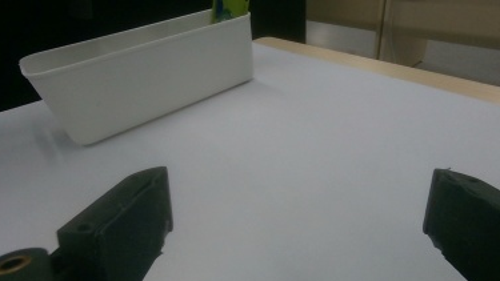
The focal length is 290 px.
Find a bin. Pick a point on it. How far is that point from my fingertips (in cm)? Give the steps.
Where the fingertips would meet: pixel (293, 176), depth ≈ 11.2 cm
Bin: pixel (142, 73), depth ≈ 34.2 cm
Ahead = object depth − fingertip depth = 34.2 − 11.2 = 23.0 cm
Right of the fingertips ≈ -16.1 cm
Down from the fingertips ≈ -10.8 cm
Distance = √(ahead² + right² + down²) = √(23.0² + (-16.1)² + (-10.8)²) = 30.1 cm
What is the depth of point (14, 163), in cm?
33.8
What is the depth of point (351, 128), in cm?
32.3
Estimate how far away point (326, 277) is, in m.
0.190
